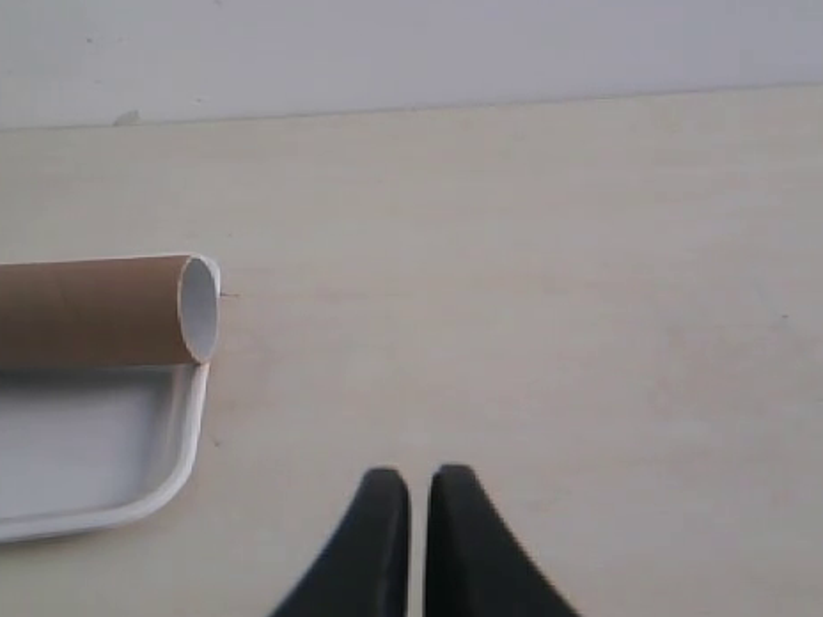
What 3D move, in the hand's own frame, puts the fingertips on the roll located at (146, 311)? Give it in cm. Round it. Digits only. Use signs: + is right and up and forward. (-11, -6, 24)
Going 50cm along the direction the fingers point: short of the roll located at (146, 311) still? no
